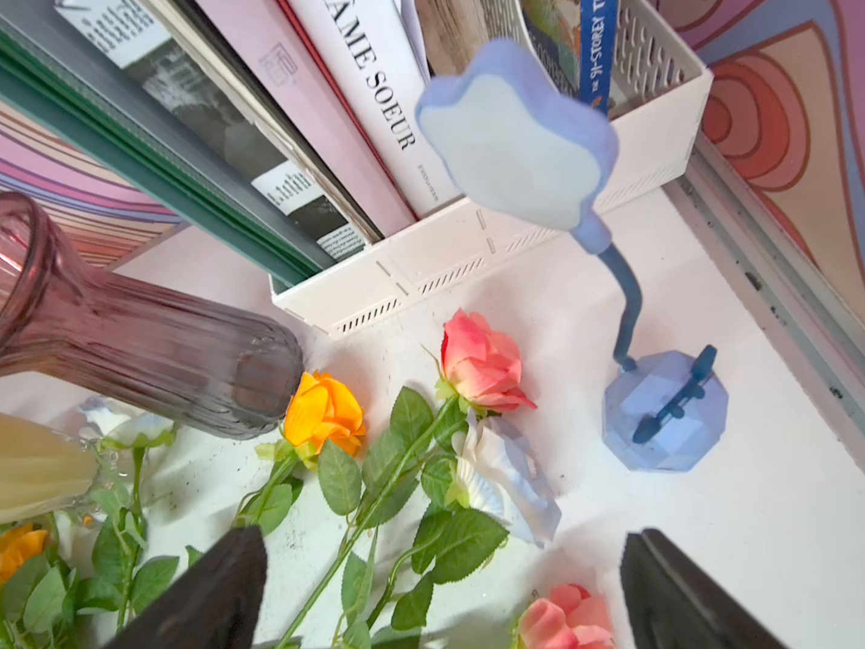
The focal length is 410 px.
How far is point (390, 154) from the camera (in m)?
0.265
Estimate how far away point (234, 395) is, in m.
0.323
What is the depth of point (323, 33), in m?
0.195
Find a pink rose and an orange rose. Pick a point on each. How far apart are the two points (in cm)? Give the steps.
Pink rose: at (566, 626), depth: about 22.1 cm
Orange rose: at (326, 413), depth: about 31.6 cm
Offset in the image plane: about 18.1 cm
Depth offset = 31.6 - 22.1 = 9.5 cm
Straight-line distance = sqrt(offset in the image plane^2 + depth offset^2) = sqrt(18.1^2 + 9.5^2) = 20.4 cm
